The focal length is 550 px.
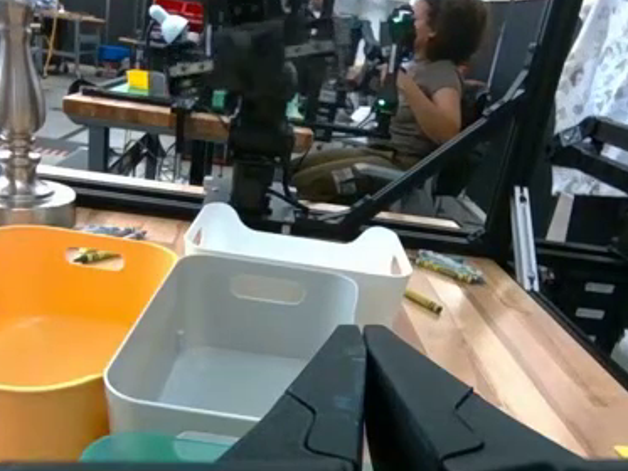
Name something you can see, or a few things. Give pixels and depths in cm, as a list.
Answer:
- table (514, 355): 52.4 cm
- orange tray (26, 313): 43.8 cm

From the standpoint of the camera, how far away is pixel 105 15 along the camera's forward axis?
510.1 centimetres

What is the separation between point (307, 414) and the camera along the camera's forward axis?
68 millimetres

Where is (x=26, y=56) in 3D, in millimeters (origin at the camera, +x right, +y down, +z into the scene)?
(-312, -194, 596)

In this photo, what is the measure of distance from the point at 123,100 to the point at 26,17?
4.123 ft

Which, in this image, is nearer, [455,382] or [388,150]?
[455,382]

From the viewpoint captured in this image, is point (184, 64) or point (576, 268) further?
point (576, 268)

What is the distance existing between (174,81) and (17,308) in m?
0.284

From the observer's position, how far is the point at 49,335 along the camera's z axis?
42.4 centimetres

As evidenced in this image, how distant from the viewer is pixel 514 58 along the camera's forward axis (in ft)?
12.763

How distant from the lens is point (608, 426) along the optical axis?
43.1 centimetres

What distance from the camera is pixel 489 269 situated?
2.483 ft

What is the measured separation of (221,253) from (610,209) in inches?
101.94

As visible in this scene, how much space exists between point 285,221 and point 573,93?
2.626 meters

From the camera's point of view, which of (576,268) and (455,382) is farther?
(576,268)

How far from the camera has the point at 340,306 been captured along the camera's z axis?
428 millimetres

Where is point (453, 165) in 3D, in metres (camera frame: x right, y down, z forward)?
(0.194, -0.096, 0.760)

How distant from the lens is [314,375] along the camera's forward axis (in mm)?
80
